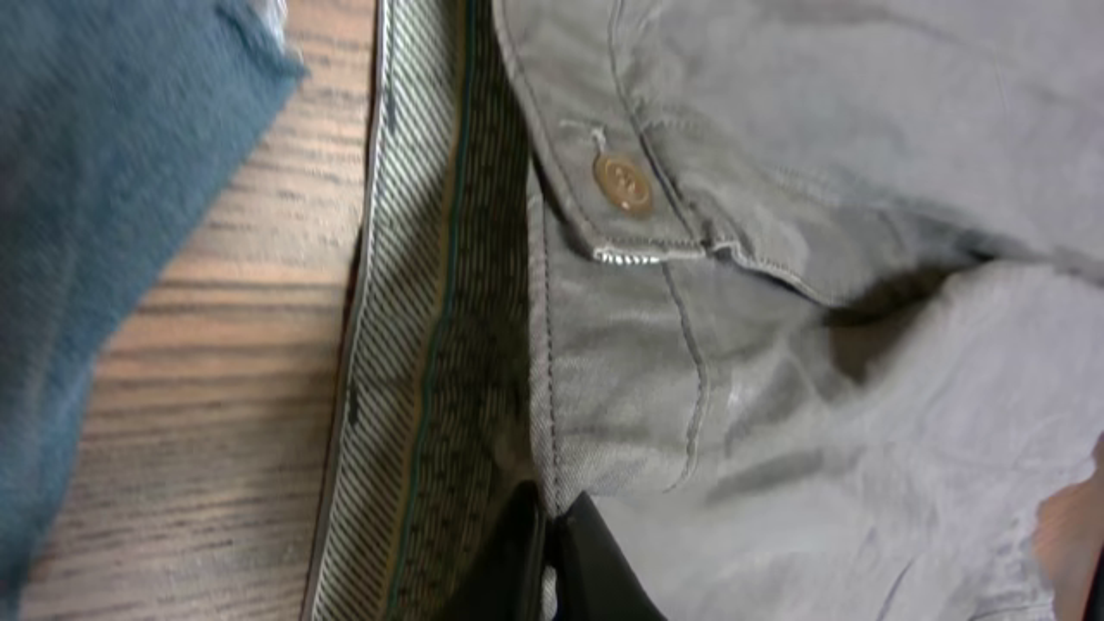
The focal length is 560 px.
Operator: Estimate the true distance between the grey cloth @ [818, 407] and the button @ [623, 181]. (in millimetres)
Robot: That's roughly 125 millimeters.
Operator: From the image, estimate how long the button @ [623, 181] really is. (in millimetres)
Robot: Looks like 22 millimeters.
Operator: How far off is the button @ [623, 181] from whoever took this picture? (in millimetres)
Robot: About 158 millimeters from the camera.
